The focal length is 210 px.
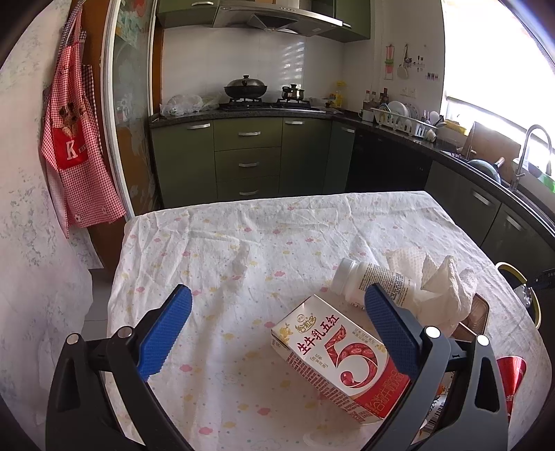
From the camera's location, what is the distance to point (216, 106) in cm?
144.4

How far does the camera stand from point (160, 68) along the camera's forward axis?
1.170 m

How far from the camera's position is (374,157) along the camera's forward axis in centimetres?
114.6

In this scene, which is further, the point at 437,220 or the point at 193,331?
the point at 437,220

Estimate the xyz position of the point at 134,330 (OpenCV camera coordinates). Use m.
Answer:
(-0.055, 0.040, 0.063)

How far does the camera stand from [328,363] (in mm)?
127

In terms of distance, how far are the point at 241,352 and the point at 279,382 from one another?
0.142 ft

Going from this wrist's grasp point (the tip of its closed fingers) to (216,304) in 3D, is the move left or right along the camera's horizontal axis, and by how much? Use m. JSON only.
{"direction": "left", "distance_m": 0.059}

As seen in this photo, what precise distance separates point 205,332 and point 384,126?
61.84 inches

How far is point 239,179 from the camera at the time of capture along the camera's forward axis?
1465 millimetres

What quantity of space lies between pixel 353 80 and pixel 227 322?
2.218m

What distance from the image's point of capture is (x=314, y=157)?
61.58 inches

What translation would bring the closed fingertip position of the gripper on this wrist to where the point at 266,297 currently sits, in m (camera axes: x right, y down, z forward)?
(-0.009, 0.037, 0.087)

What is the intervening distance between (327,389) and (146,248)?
0.857 ft

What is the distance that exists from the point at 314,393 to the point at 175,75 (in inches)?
78.20

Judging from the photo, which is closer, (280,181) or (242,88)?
(242,88)

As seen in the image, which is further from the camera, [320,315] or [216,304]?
[216,304]

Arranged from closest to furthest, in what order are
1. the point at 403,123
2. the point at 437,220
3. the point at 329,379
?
the point at 329,379
the point at 437,220
the point at 403,123

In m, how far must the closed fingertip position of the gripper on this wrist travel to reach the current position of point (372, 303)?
0.060

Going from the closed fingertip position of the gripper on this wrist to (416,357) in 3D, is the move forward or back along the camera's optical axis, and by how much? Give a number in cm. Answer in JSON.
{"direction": "back", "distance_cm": 7.5}

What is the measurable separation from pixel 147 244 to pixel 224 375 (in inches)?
7.73

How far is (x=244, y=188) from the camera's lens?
151.1cm

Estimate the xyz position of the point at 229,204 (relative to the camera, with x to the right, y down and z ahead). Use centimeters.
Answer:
(-7.1, -3.7, 32.1)

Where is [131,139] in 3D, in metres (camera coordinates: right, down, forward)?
(-0.689, -0.425, 0.786)

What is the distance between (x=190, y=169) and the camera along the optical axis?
1306 mm

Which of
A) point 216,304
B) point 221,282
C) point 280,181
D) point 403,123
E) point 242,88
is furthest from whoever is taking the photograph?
point 280,181

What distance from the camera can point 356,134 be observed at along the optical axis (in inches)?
48.49
